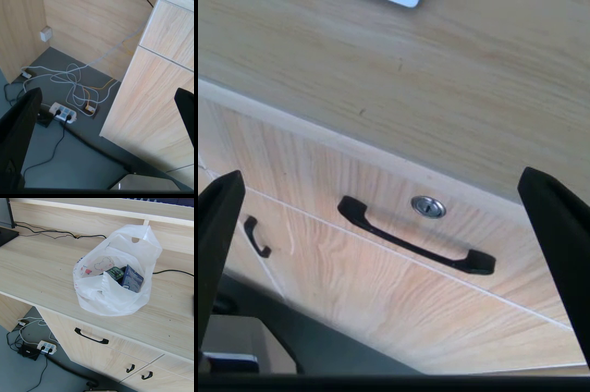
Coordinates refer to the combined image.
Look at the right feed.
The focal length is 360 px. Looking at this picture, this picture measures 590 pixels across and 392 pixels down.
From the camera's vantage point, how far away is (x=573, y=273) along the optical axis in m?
0.10

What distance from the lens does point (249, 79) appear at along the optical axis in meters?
0.25

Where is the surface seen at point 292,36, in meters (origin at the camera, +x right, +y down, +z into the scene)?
(-0.083, -0.130, 0.281)

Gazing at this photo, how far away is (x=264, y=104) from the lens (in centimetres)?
24.4

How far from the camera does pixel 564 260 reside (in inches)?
4.03

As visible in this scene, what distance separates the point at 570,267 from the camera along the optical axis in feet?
0.33

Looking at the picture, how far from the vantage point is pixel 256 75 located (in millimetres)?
254

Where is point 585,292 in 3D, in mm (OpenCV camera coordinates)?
(47, 24, 93)

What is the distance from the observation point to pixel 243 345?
83.5 cm

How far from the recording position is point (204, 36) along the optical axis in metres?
0.26

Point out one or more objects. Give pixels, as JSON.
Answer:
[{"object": "drawer handle", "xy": [414, 246]}]
